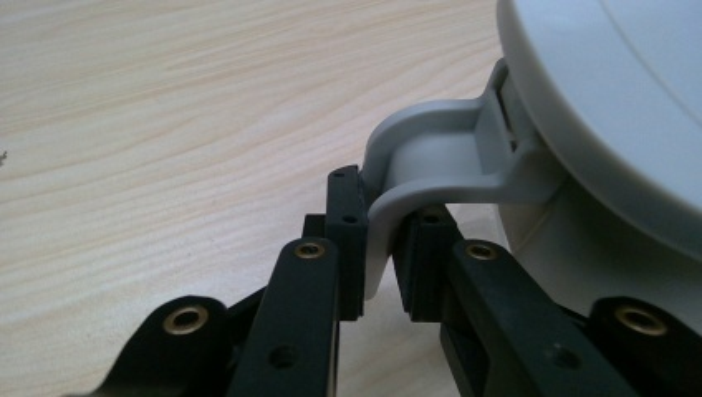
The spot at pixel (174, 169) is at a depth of 184 millimetres.
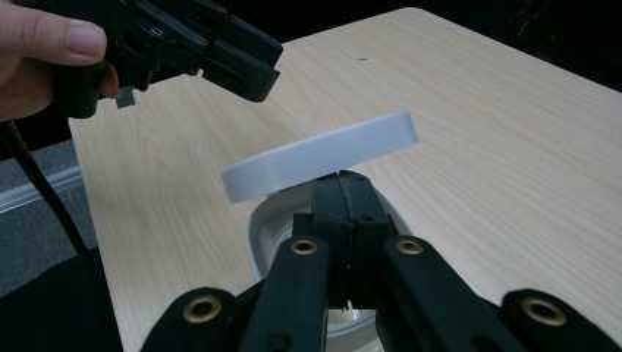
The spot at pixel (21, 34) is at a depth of 139 millimetres.
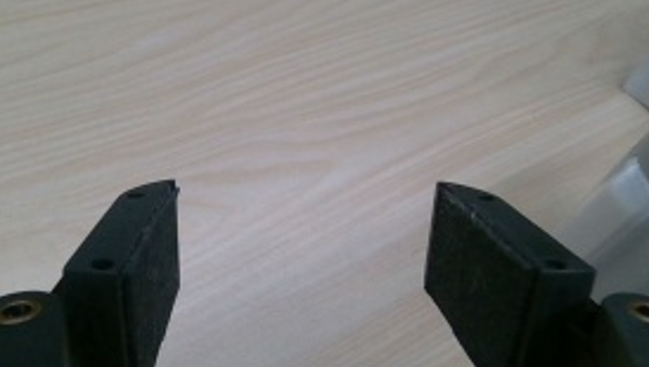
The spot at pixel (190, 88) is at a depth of 269 millimetres.
